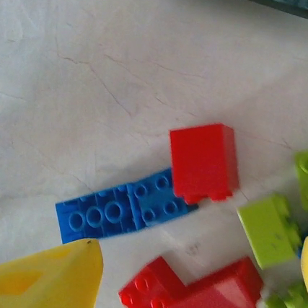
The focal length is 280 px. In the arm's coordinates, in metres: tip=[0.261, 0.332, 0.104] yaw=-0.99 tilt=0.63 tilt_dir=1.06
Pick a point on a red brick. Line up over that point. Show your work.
Red brick: pixel (203, 161)
Spot straight below the gripper: (236, 222)
Offset right in the picture ~ -0.018 m
Offset up in the picture ~ 0.033 m
Picture right, in the arm's axes = (cos(yaw), sin(yaw)) = (cos(-0.99), sin(-0.99)) = (0.549, -0.836)
Picture up, in the arm's axes = (-sin(yaw), cos(yaw)) = (0.836, 0.549)
Move = offset right * picture right + offset up * picture up = -0.018 * (0.549, -0.836) + 0.033 * (0.836, 0.549) = (0.018, 0.033) m
Target = tip + move = (0.261, 0.332) + (0.018, 0.033) = (0.279, 0.365) m
Length of the move = sqrt(0.018**2 + 0.033**2) = 0.038 m
Lined up already (within 0.02 m)? 0.038 >= 0.02, so no
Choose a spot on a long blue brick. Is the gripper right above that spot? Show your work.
Long blue brick: pixel (124, 210)
Spot straight below the gripper: (236, 222)
Offset right in the picture ~ -0.076 m
Offset up in the picture ~ 0.002 m
Picture right, in the arm's axes = (cos(yaw), sin(yaw)) = (cos(-0.99), sin(-0.99)) = (0.549, -0.836)
Picture up, in the arm's axes = (-sin(yaw), cos(yaw)) = (0.836, 0.549)
Move = offset right * picture right + offset up * picture up = -0.076 * (0.549, -0.836) + 0.002 * (0.836, 0.549) = (-0.040, 0.065) m
Target = tip + move = (0.261, 0.332) + (-0.040, 0.065) = (0.221, 0.397) m
Length of the move = sqrt((-0.040)**2 + 0.065**2) = 0.076 m
Lined up (within 0.02 m)? 0.076 >= 0.02, so no
